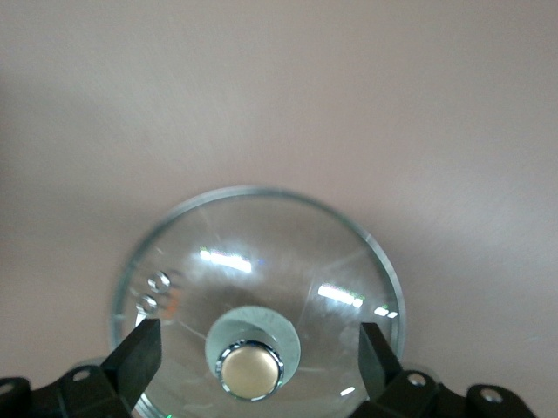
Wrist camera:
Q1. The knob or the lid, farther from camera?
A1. The lid

